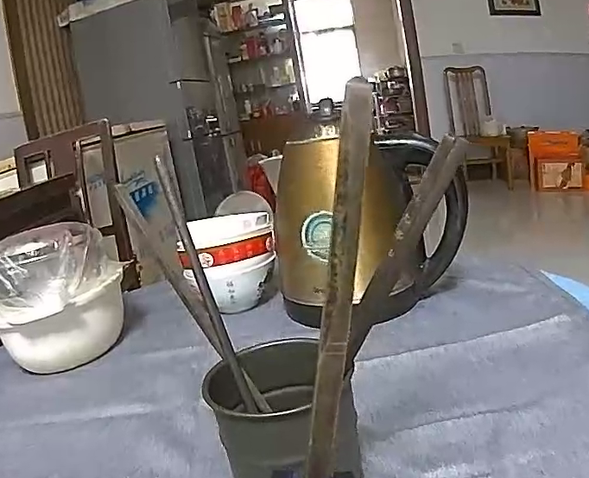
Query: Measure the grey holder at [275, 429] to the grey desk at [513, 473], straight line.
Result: 0.6 ft
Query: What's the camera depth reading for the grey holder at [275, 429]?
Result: 0.8 ft
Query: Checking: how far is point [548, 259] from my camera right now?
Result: 7.8 ft
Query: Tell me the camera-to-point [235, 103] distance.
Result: 14.2 ft
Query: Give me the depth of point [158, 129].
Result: 8.6 ft
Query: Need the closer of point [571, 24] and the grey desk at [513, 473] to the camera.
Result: the grey desk at [513, 473]
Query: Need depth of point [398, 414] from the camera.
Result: 1.2 ft
